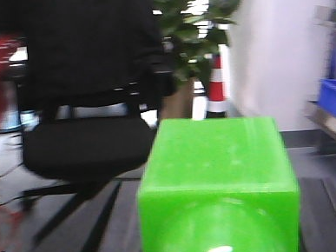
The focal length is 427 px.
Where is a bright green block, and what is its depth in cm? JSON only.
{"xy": [216, 156], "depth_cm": 9.1}
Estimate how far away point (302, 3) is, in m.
2.394
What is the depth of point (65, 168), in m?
1.613
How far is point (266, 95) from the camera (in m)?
2.494
